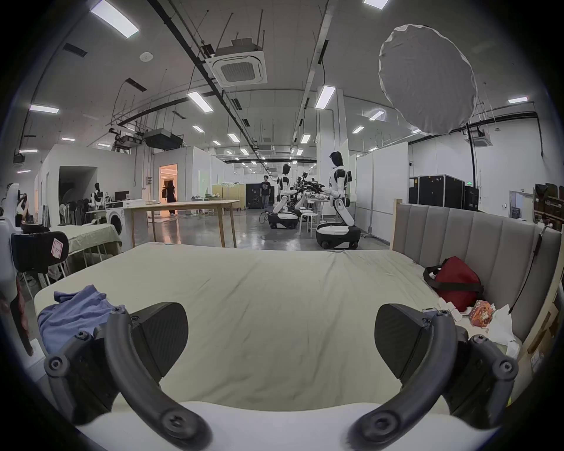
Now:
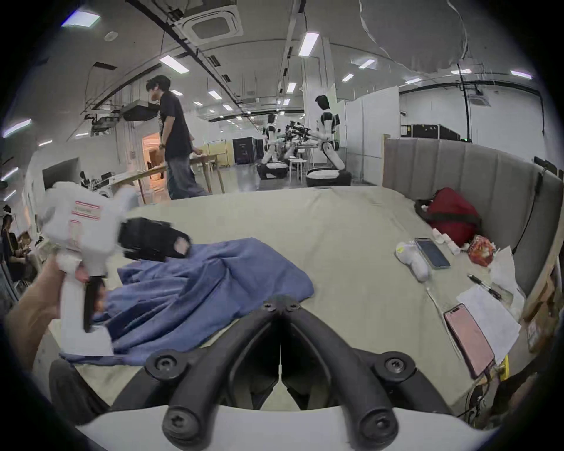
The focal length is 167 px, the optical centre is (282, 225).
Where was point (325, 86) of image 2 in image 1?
[338, 139]
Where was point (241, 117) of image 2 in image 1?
[256, 162]
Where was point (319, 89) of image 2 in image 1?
[332, 142]
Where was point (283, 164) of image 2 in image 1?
[294, 215]
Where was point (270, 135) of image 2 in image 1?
[283, 186]
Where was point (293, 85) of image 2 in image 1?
[308, 135]
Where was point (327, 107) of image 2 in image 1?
[340, 163]
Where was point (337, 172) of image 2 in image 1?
[346, 228]
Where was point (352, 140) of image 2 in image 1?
[361, 194]
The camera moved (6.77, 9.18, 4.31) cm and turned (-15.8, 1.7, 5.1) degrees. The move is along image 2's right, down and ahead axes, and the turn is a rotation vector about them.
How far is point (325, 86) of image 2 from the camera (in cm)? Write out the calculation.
Same point in image 1: (338, 139)
Lens distortion: too large to triangulate
Depth by eye ~ 429.9 cm
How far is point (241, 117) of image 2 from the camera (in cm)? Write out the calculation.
Same point in image 1: (256, 162)
Lens distortion: too large to triangulate
Depth by eye ~ 636.1 cm
